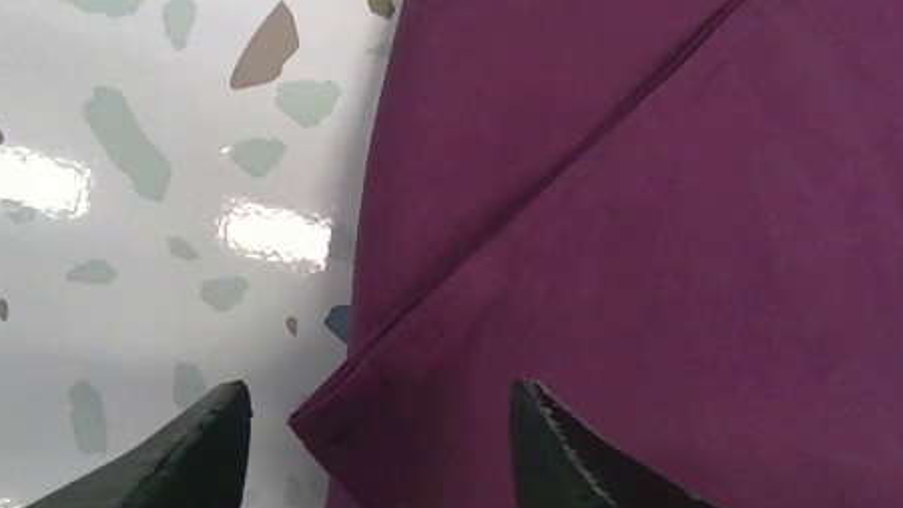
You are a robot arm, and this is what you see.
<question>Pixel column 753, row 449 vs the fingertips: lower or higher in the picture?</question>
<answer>Lower</answer>
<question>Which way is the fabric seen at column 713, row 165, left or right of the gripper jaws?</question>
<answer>Right</answer>
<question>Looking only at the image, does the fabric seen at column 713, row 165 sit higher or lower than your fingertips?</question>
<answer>Higher</answer>
